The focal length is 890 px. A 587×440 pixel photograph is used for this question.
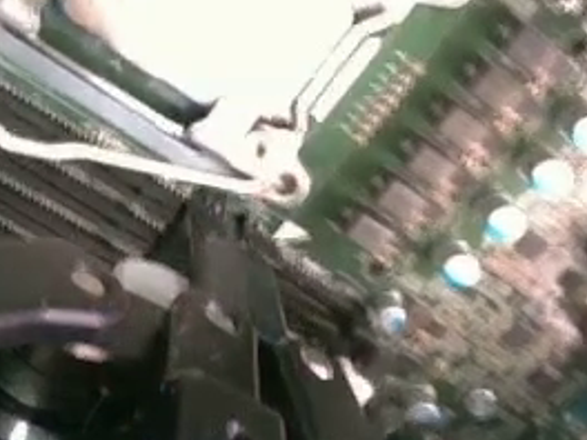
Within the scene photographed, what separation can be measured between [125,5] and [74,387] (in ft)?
0.324

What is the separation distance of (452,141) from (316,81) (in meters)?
0.033

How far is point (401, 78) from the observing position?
202 millimetres

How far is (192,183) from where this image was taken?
8.16 inches

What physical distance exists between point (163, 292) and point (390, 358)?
0.337 ft

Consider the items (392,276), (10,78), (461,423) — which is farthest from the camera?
(461,423)

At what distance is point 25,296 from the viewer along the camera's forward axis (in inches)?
3.82

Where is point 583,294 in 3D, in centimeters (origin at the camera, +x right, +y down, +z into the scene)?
(7.1, 1.9, 23.1)

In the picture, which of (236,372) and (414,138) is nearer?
(236,372)

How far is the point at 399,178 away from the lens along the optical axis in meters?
0.207

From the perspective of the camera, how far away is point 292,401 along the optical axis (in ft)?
0.370

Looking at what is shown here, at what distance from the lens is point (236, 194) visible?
210mm

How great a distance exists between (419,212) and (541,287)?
4.0 cm

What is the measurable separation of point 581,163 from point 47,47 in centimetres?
12.3

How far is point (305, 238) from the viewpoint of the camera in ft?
0.712

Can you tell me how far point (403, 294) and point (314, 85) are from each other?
0.200 ft

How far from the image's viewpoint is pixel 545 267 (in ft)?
0.745

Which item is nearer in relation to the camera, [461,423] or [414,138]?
[414,138]

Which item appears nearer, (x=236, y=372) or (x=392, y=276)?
(x=236, y=372)

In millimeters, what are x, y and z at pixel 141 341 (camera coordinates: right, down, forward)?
(-20, 16, 112)

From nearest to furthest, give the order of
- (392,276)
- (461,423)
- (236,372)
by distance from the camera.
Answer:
(236,372) < (392,276) < (461,423)

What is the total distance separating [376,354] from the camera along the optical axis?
0.214m

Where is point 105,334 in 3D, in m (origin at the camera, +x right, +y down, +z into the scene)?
(-0.023, 0.014, 0.105)
